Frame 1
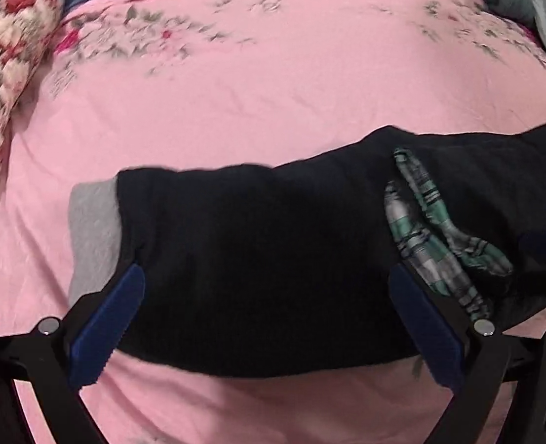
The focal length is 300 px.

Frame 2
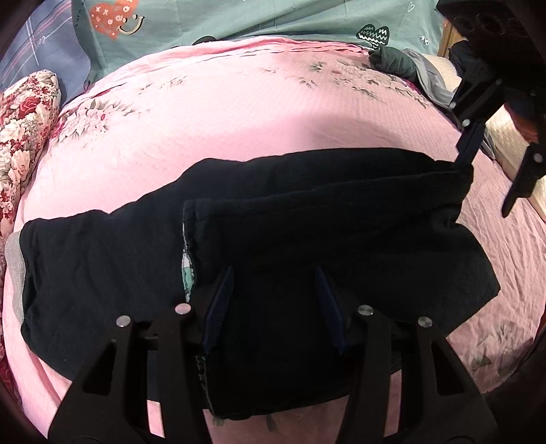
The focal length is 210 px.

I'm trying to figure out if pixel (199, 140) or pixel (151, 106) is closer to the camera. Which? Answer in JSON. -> {"estimate": "pixel (199, 140)"}
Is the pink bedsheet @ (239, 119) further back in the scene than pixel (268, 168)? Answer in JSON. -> {"estimate": true}
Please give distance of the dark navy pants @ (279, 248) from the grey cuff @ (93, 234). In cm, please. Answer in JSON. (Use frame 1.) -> {"estimate_cm": 12.0}
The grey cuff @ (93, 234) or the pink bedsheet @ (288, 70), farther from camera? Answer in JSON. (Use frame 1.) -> {"estimate": "pink bedsheet"}
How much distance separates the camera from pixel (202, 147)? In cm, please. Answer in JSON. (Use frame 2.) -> {"estimate_cm": 20.6}
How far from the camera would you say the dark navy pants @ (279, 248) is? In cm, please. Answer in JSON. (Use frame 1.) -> {"estimate_cm": 19.1}
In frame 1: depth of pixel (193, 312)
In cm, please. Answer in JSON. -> {"estimate_cm": 17.1}
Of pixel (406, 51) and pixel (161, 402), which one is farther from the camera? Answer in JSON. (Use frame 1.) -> {"estimate": "pixel (406, 51)"}
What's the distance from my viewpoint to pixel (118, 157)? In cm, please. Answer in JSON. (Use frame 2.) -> {"estimate_cm": 20.2}
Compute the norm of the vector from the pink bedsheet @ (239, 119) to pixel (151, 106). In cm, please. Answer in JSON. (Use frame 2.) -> {"estimate_cm": 16.7}
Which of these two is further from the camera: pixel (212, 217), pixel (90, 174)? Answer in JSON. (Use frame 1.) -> {"estimate": "pixel (90, 174)"}
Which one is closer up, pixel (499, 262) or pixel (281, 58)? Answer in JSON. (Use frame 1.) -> {"estimate": "pixel (499, 262)"}
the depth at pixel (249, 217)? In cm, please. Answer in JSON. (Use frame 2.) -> {"estimate_cm": 11.8}
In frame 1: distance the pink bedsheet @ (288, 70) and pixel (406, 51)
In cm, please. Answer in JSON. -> {"estimate_cm": 16.2}
